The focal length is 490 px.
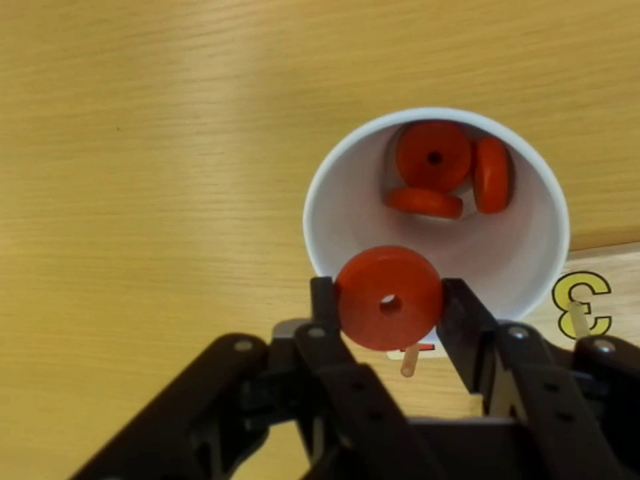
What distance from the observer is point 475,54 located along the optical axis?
24.4 centimetres

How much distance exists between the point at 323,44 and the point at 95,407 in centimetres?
37.1

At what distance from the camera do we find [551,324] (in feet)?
0.902

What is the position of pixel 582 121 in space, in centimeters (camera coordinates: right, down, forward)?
(12.7, -5.7, 24.3)

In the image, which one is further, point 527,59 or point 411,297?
point 527,59

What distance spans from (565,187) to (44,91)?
1.077 ft

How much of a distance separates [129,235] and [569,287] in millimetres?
286

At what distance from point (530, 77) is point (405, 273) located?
0.462 feet

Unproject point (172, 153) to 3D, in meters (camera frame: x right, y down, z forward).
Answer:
(-0.096, -0.056, 0.315)

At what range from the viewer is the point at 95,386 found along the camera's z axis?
424mm

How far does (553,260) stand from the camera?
17.2 centimetres

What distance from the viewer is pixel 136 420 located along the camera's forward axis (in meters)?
0.092

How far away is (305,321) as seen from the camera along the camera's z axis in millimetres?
137

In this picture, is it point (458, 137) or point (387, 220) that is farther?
point (387, 220)

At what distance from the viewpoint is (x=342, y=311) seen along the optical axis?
16.8 centimetres

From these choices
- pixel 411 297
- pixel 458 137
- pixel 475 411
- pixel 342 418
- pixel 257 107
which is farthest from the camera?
pixel 475 411

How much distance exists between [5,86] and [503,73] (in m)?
0.323

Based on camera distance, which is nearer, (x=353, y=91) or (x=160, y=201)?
(x=353, y=91)

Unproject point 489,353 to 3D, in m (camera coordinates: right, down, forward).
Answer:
(0.044, 0.030, 0.130)

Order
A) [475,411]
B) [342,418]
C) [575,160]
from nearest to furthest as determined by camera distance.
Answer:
1. [342,418]
2. [575,160]
3. [475,411]

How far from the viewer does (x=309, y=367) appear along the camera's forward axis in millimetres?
110

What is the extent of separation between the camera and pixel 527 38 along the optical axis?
0.236 m
